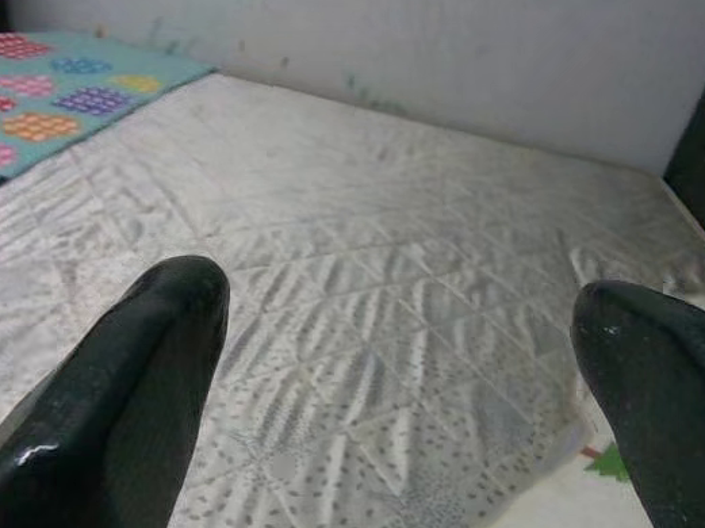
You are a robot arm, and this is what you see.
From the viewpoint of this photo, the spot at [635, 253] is 100.0 centimeters away.
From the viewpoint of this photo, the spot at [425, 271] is 82.4 centimeters away.
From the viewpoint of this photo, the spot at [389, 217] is 94.9 centimeters away.
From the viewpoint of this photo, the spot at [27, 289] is 65.0 centimeters away.
